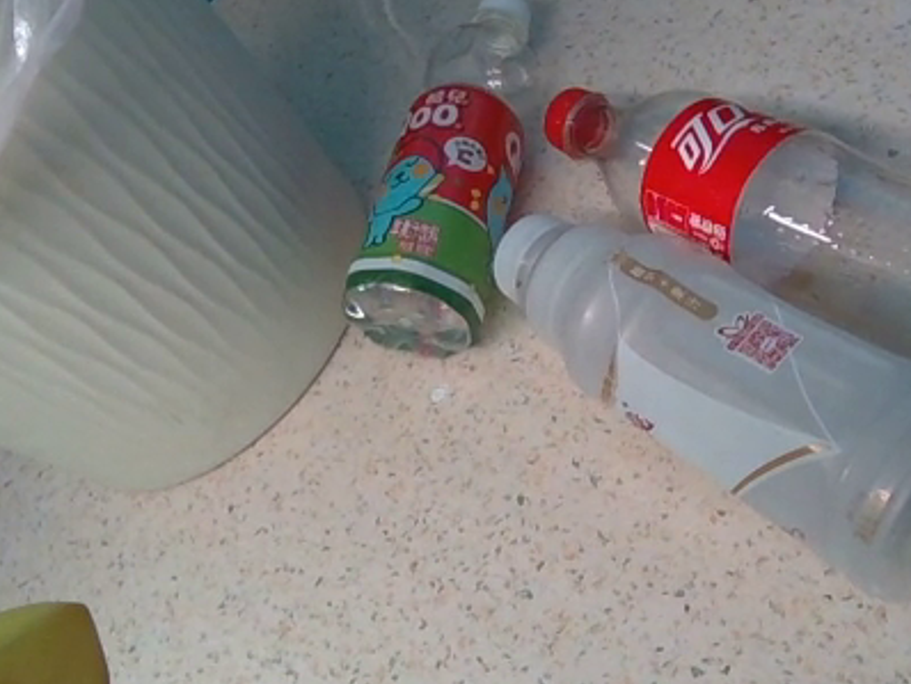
With y growing downward, would a filter keeping objects whose y is smaller than the y of the red-capped cola bottle near (827, 216) keep the white-labelled bottle near (781, 410)?
No
If the wrist camera rolled 180 degrees about its lens axis, on which side of the red-capped cola bottle near (827, 216) would the green-labelled bottle near (438, 216) appear, left or right?
Right
If the red-capped cola bottle near (827, 216) stays put and the green-labelled bottle near (438, 216) is nudged so they touch, which way is the green-labelled bottle near (438, 216) nudged, right or left, as the camera sees it?
Right
Would a student be correct in claiming the camera is closer to the green-labelled bottle near (438, 216) than to the white-labelled bottle near (781, 410)?
No
Compared with panning right, does panning the camera left carry less or more chance of the white-labelled bottle near (781, 410) blocking the middle of the view?
Less
